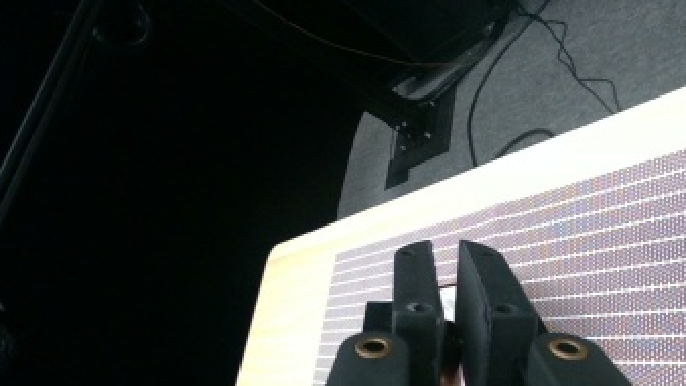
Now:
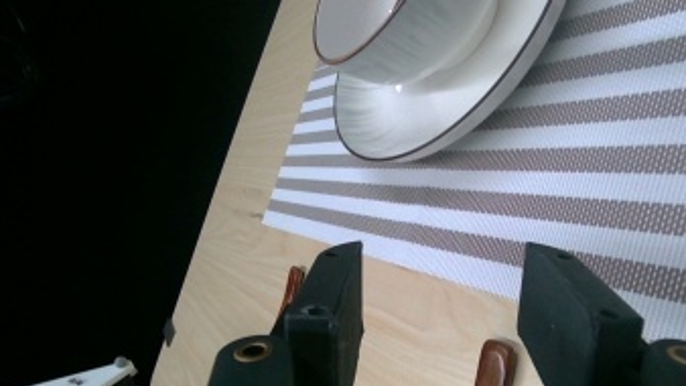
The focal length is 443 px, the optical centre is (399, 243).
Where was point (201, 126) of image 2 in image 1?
[182, 353]
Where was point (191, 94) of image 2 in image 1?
[170, 324]
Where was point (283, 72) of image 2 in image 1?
[276, 363]
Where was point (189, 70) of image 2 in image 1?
[167, 301]
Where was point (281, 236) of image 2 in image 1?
out of view
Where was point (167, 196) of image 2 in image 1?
out of view
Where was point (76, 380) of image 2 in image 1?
out of view
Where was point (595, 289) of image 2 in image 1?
on the gripper
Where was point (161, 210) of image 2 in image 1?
out of view
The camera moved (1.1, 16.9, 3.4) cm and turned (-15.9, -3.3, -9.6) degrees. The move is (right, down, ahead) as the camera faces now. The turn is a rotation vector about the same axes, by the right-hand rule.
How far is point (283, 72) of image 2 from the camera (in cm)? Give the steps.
In image 1: (276, 363)
Lens distortion: small
Corrected for the turn = (276, 363) rotated by (15.9, 3.3, 9.6) degrees = (299, 218)
Parallax in y = 218 - 72 = 146 px
Pixels from centre = 218 - 243 = -25 px
Depth = (focal length * move down - pixels from centre * move ahead) / parallax = (443 * 16.9 - (-25) * 3.4) / 146 = (7486.7 - (-85)) / 146 = 7571.7 / 146 = 51.9 cm
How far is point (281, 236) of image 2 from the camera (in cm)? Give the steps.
In image 1: out of view, so can't triangulate
Estimated depth ~ 39.2 cm
